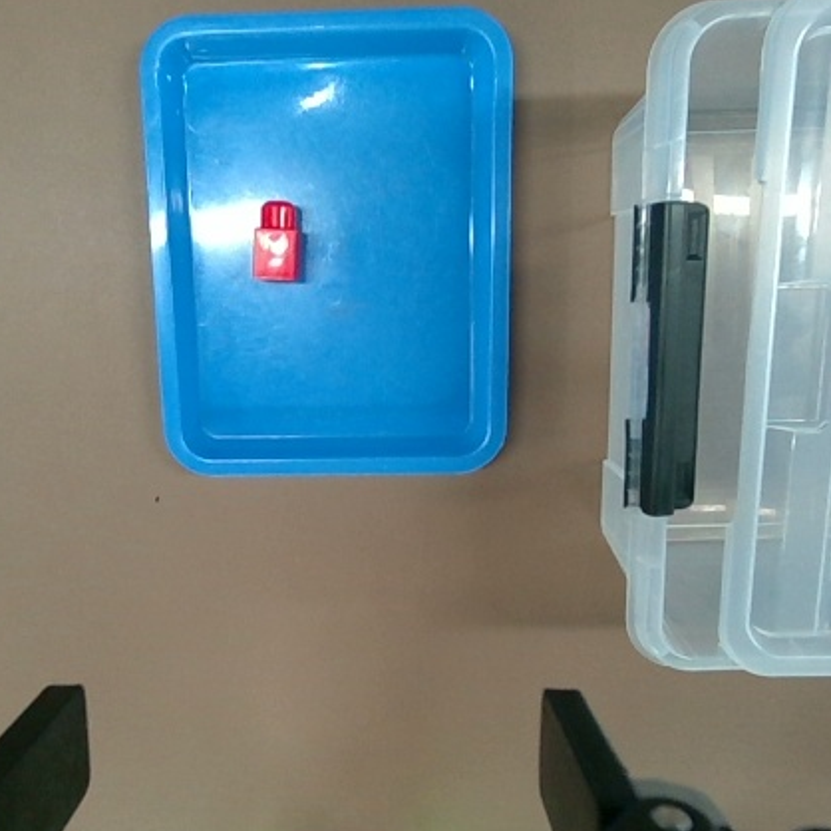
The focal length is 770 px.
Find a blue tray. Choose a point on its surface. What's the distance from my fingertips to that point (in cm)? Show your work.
Where the fingertips would meet: pixel (313, 735), depth ≈ 16.4 cm
Blue tray: pixel (366, 118), depth ≈ 56.8 cm
Ahead = object depth - fingertip depth = 56.8 - 16.4 = 40.4 cm
Right of the fingertips ≈ 1.4 cm
Down from the fingertips ≈ -30.3 cm
Distance = sqrt(ahead^2 + right^2 + down^2) = sqrt(40.4^2 + 1.4^2 + (-30.3)^2) = 50.5 cm
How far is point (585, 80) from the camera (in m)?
0.56
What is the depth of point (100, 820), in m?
0.70
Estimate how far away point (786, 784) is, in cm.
68.1
